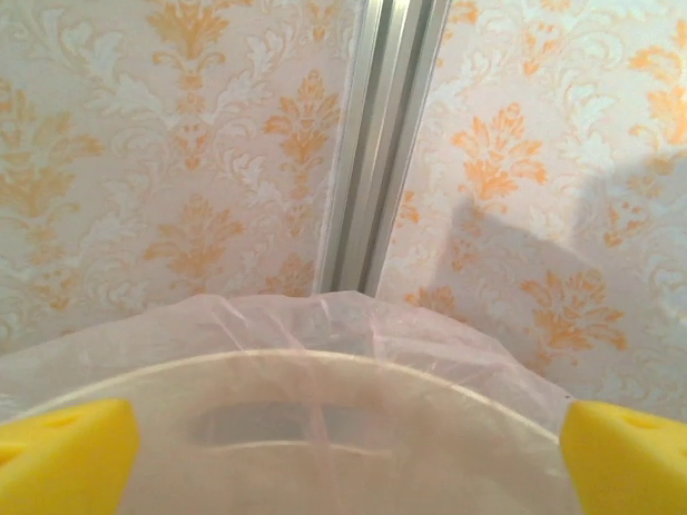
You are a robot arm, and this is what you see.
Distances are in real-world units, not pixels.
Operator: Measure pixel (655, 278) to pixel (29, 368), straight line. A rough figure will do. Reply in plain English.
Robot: It's about 25cm.
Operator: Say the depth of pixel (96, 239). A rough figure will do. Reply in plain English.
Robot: Its depth is about 21cm.
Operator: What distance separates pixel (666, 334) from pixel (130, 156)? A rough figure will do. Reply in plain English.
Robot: Looks like 26cm.
